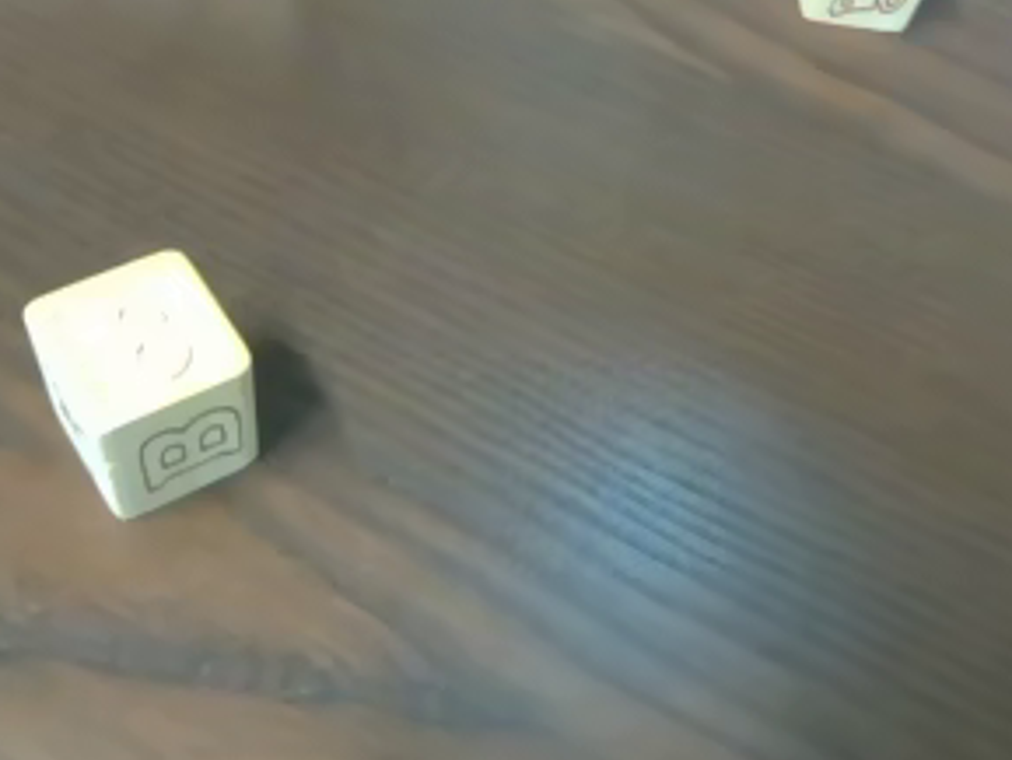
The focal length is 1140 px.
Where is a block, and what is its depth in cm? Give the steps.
Pixel: (138, 344)
Edge pixels: (106, 275), (198, 488)
Span in the image = √((198 − 106)² + (488 − 275)²) = 232 px
Physical span ≈ 4.0 cm
Depth = focal length × physical span ÷ span in the image = 1140 × 4.0 ÷ 232 = 19.7 cm
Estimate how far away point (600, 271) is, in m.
0.252
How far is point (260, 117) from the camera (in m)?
0.260
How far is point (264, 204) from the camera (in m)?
0.248
